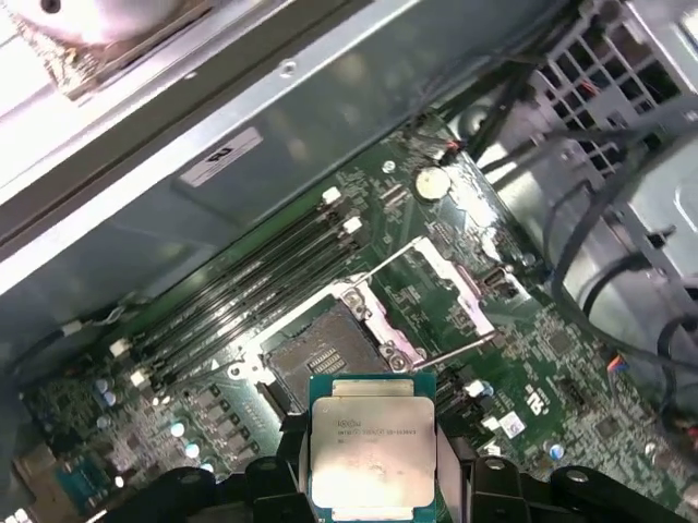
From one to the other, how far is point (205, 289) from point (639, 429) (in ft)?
0.903

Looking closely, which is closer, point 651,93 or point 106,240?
point 106,240

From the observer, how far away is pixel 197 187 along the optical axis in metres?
0.159

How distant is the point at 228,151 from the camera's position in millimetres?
149

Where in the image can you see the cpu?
(374, 446)

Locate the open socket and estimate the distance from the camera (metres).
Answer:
(321,360), 0.256 metres

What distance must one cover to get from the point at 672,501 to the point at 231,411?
0.271m

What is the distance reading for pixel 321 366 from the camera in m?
0.257

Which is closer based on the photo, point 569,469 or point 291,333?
point 569,469

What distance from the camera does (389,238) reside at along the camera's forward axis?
26.2 centimetres

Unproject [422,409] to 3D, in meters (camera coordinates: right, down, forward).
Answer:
(0.025, 0.049, 0.147)

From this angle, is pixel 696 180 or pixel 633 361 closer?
pixel 696 180

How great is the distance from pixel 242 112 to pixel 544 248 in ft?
0.741

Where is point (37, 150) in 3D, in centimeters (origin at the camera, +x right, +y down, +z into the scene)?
(-20.4, -7.6, 27.9)

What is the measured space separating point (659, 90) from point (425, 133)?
11.7cm

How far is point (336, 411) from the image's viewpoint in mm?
146

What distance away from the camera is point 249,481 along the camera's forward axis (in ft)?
0.323

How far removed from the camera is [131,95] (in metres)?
0.280

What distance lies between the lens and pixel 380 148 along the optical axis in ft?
0.862
